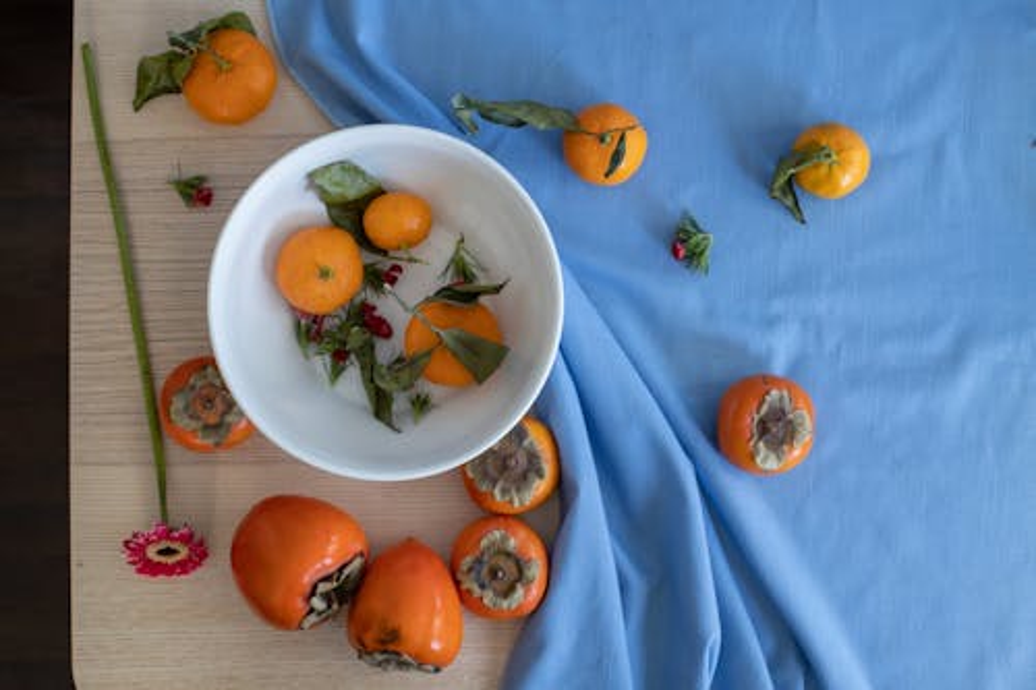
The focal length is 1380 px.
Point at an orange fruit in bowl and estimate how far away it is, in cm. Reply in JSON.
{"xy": [440, 353], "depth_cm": 94.6}
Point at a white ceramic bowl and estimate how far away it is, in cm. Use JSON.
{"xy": [342, 407], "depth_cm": 96.4}
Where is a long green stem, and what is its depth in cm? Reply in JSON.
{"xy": [127, 284], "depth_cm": 96.6}
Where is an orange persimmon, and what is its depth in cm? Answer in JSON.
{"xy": [407, 610], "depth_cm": 90.8}
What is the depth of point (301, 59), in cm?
98.6
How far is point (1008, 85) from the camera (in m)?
1.048
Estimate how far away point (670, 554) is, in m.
0.991
